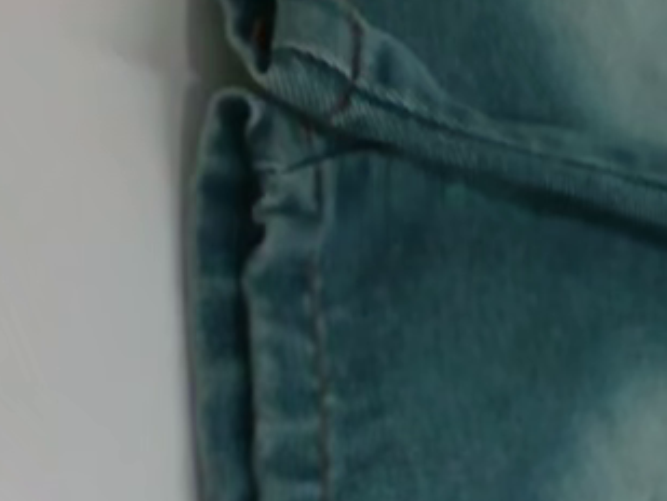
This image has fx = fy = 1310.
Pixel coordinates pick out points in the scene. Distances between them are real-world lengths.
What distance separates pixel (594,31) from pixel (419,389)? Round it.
Approx. 0.11 metres.
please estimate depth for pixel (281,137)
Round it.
Approx. 0.22 metres.
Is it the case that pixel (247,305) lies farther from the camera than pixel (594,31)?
No.
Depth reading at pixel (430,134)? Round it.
Approx. 0.23 metres.
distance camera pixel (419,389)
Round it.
Approx. 0.24 metres.
